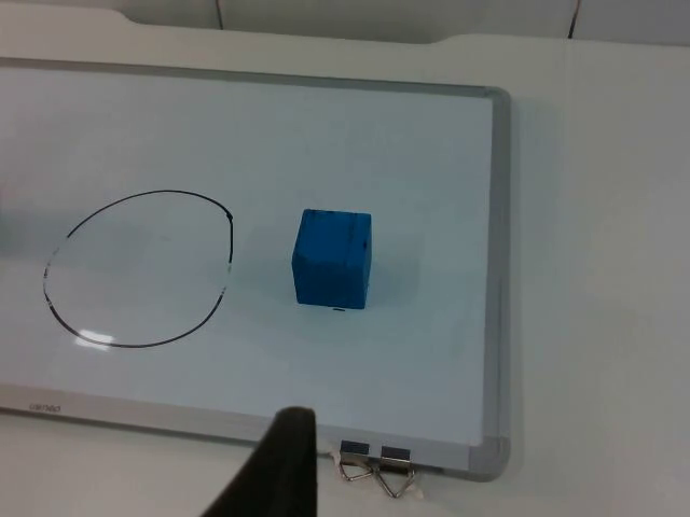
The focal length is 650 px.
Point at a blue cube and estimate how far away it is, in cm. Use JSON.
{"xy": [331, 255], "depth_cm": 43.7}
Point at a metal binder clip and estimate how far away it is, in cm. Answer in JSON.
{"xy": [353, 451], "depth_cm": 39.6}
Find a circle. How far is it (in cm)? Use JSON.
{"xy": [135, 279], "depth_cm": 49.8}
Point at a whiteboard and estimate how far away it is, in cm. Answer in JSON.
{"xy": [272, 148], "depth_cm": 59.3}
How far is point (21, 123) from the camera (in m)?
0.63
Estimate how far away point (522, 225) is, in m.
0.53
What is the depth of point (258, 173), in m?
0.57
